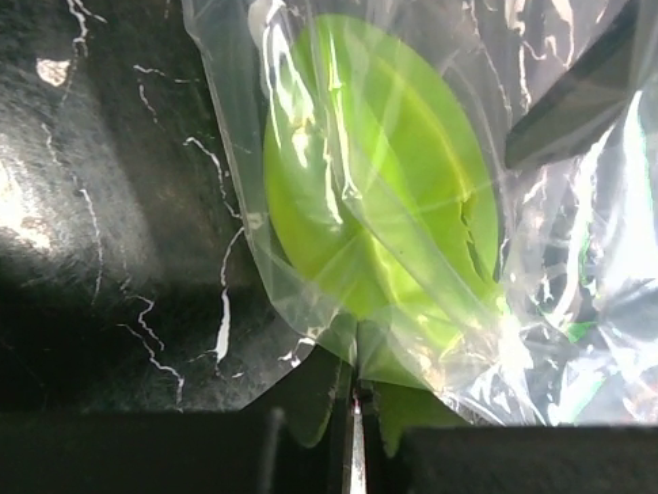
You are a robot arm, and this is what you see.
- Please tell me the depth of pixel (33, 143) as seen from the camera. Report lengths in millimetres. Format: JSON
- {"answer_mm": 111}
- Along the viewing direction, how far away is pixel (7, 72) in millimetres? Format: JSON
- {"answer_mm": 107}
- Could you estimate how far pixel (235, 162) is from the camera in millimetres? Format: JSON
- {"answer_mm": 143}
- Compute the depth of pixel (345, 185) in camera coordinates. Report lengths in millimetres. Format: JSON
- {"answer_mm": 143}
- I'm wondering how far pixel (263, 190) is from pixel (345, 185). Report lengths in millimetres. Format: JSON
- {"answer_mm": 23}
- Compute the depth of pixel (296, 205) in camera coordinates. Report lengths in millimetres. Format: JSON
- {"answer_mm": 142}
